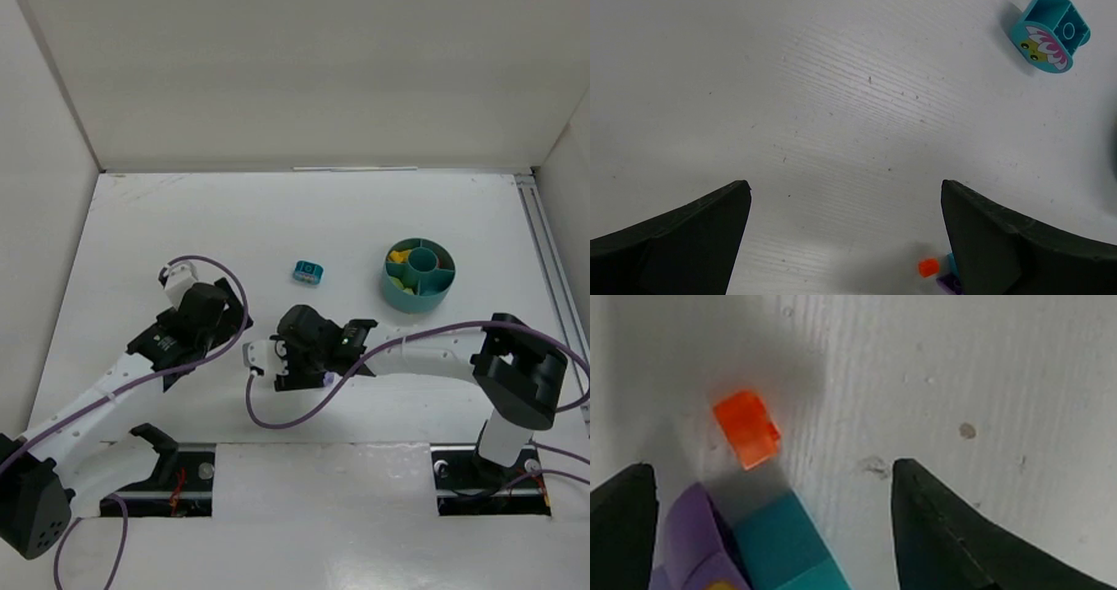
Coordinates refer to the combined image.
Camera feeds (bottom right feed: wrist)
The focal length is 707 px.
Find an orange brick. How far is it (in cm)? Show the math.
Position in the image: (747, 429)
Edges: (732, 395), (765, 461)
Span in the image = sqrt((765 - 732)**2 + (461 - 395)**2) = 74 px
True span ~ 1.8 cm
Distance from the camera = focal length * true span / span in the image = 707 * 1.8 / 74 = 17.2 cm
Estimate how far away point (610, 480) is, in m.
0.132
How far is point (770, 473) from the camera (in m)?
0.180
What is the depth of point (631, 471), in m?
0.136
